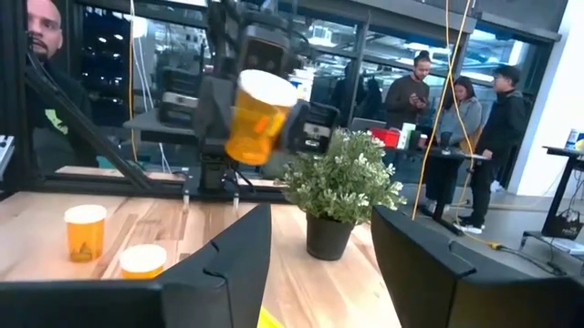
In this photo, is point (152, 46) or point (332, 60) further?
point (332, 60)

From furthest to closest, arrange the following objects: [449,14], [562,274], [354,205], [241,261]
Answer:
[449,14], [562,274], [354,205], [241,261]

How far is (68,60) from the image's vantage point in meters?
2.930

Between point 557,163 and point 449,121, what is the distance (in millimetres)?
2264

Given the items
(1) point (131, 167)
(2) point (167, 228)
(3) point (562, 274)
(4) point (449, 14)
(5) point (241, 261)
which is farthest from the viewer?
(4) point (449, 14)

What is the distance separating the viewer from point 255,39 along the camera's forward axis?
0.289 meters

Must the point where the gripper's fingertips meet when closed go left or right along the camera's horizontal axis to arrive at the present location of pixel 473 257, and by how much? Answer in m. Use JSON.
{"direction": "right", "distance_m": 0.029}

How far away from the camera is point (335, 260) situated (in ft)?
1.644

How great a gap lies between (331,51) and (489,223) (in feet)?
8.590

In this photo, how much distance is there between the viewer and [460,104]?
2.917 meters

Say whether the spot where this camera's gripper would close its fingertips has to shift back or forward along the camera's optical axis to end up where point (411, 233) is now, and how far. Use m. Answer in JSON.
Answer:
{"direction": "back", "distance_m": 0.029}

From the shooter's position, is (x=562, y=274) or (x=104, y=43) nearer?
(x=562, y=274)

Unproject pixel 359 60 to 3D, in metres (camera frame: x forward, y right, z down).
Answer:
(3.438, 0.725, -1.211)

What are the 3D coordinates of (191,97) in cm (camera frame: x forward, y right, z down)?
(29.2, -10.5, -6.6)

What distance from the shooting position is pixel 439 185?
3156 millimetres

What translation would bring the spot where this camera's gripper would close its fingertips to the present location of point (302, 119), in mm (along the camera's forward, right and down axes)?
(190, -6, -64)

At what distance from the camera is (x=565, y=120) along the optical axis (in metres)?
3.807

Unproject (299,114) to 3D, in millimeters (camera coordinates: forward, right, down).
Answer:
(295, 2, -50)

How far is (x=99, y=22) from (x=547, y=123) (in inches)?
210.61

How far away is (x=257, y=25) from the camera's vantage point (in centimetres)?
33.8

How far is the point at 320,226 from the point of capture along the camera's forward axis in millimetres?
473

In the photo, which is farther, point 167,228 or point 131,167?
point 131,167

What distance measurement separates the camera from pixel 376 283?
45.4 centimetres

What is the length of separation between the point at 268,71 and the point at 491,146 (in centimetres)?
294.6

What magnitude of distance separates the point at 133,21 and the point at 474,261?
3639 millimetres

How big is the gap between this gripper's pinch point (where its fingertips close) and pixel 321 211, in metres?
0.351

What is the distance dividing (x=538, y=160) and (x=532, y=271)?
7.228 ft
